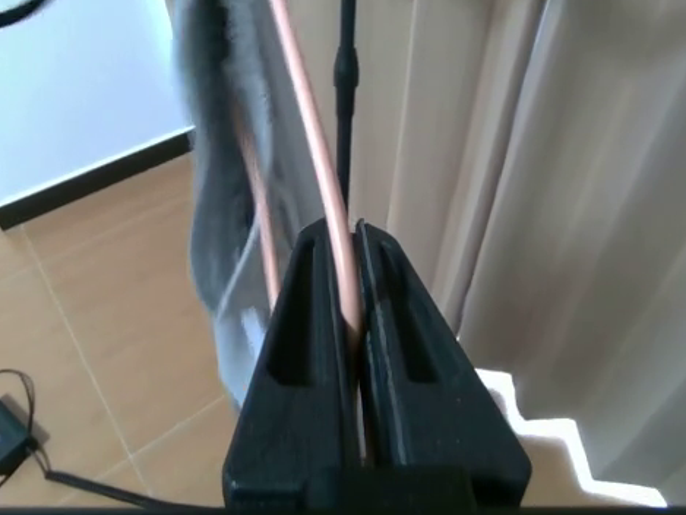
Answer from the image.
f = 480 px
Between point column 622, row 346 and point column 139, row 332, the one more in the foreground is point column 622, row 346.
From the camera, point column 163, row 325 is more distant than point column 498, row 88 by 22 inches.
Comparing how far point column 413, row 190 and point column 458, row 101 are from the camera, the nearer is point column 458, row 101.
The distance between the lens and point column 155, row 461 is 41 inches.
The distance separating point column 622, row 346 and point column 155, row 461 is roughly 39 inches.
